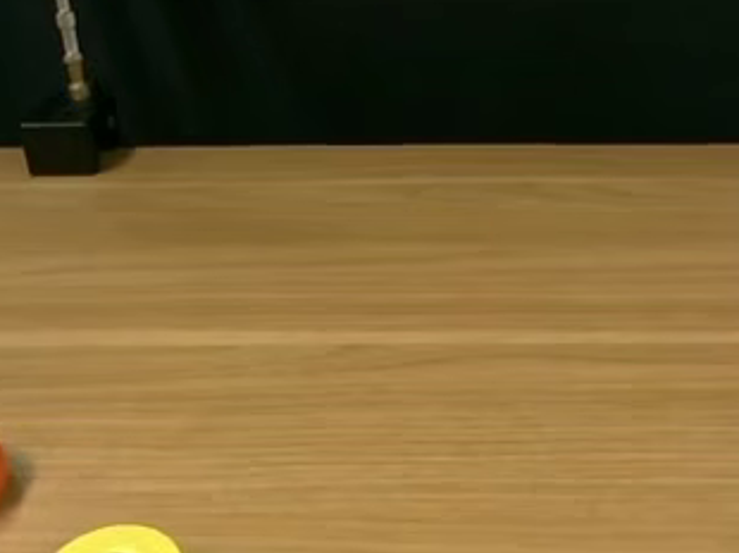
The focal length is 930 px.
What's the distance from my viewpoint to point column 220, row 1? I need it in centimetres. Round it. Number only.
70
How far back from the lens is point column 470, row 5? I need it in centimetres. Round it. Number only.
69
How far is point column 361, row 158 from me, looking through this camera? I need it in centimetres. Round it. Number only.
60
